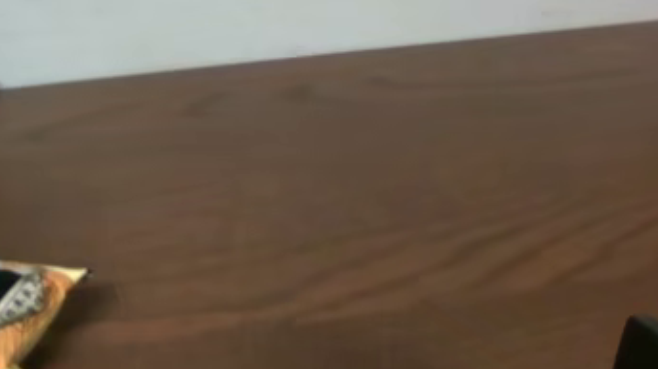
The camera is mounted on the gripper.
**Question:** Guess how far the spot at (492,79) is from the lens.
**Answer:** ~55.5 cm

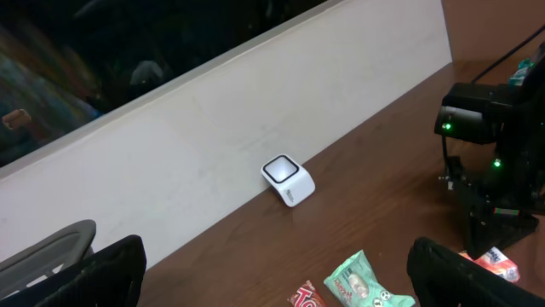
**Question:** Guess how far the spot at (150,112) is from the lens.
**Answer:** ~63.1 cm

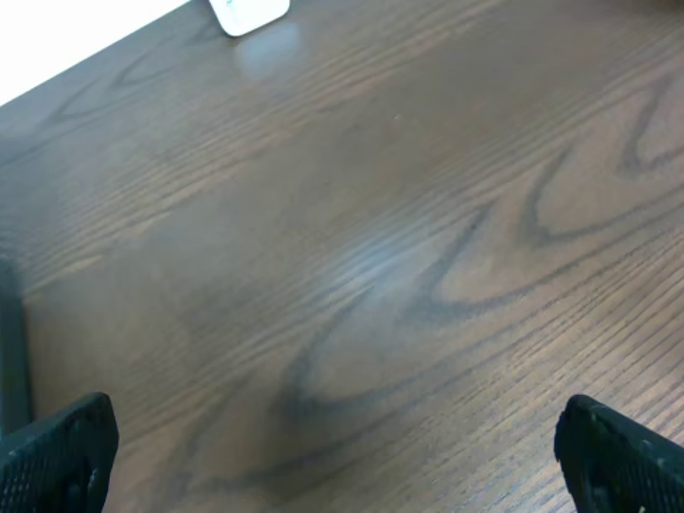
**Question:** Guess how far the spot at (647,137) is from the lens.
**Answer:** ~35.6 cm

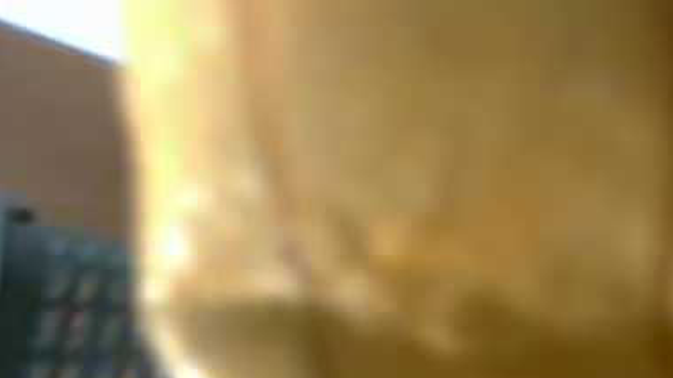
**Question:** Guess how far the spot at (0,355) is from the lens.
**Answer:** ~44.1 cm

